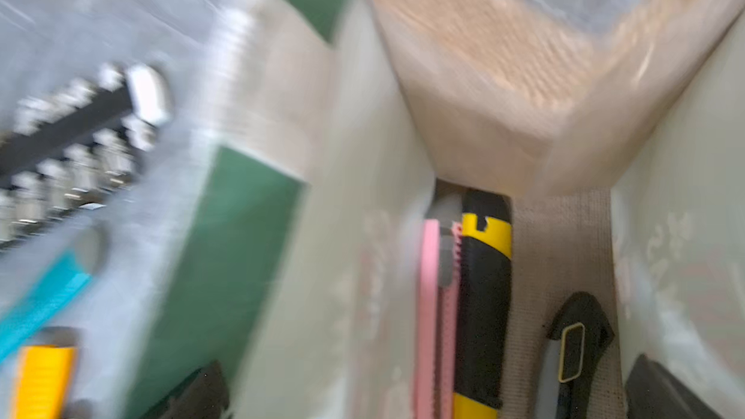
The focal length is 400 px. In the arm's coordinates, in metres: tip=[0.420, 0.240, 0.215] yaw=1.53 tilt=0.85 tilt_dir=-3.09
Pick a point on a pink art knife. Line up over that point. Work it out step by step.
Pink art knife: at (436, 349)
Going straight down, the gripper lands at: (445, 358)
Offset right in the picture ≈ -0.006 m
Offset up in the picture ≈ 0.005 m
Picture right, in the arm's axes = (cos(yaw), sin(yaw)) = (cos(1.53), sin(1.53)) = (0.041, 0.999)
Picture up, in the arm's axes = (-sin(yaw), cos(yaw)) = (-0.999, 0.041)
Move = offset right × picture right + offset up × picture up = -0.006 × (0.041, 0.999) + 0.005 × (-0.999, 0.041) = (-0.005, -0.006) m
Goal = tip + move = (0.420, 0.240) + (-0.005, -0.006) = (0.415, 0.234) m
Length of the move = √((-0.005)² + (-0.006)²) = 0.008 m
Lined up to begin with (within 0.02 m)? 0.008 < 0.02, so yes
